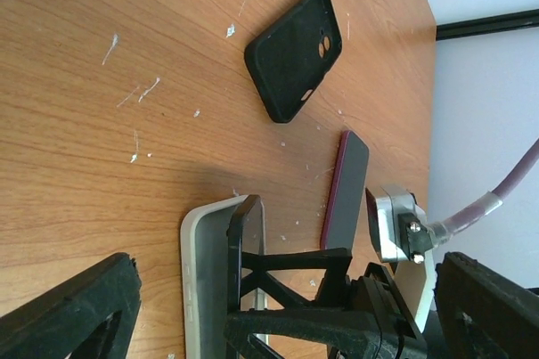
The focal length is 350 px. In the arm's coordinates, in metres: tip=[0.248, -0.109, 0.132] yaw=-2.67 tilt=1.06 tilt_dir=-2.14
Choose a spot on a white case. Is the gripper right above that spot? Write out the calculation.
White case: pixel (203, 280)
Spot straight below the gripper: (65, 224)
Gap right in the image ≈ 0.077 m
Gap up in the image ≈ -0.046 m
Image right, in the arm's axes = (cos(yaw), sin(yaw)) = (cos(-2.67), sin(-2.67)) = (-0.891, -0.454)
Image up, in the arm's axes = (-sin(yaw), cos(yaw)) = (0.454, -0.891)
Move = gap right × image right + gap up × image up = 0.077 × (-0.891, -0.454) + (-0.046) × (0.454, -0.891) = (-0.089, 0.006) m
Target = tip + move = (0.248, -0.109) + (-0.089, 0.006) = (0.159, -0.103) m
Distance to move = √((-0.089)² + 0.006²) = 0.089 m
Lined up (within 0.02 m)? 0.089 ≥ 0.02, so no
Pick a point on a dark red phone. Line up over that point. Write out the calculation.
Dark red phone: pixel (347, 190)
Spot straight below the gripper: (65, 224)
Gap right in the image ≈ 0.304 m
Gap up in the image ≈ -0.008 m (as if seen from straight overhead; perspective puts the point's pixel above the landing spot)
Image right, in the arm's axes = (cos(yaw), sin(yaw)) = (cos(-2.67), sin(-2.67)) = (-0.891, -0.454)
Image up, in the arm's axes = (-sin(yaw), cos(yaw)) = (0.454, -0.891)
Move = gap right × image right + gap up × image up = 0.304 × (-0.891, -0.454) + (-0.008) × (0.454, -0.891) = (-0.274, -0.131) m
Target = tip + move = (0.248, -0.109) + (-0.274, -0.131) = (-0.026, -0.240) m
Distance to move = √((-0.274)² + (-0.131)²) = 0.304 m
Lined up already (within 0.02 m)? 0.304 ≥ 0.02, so no
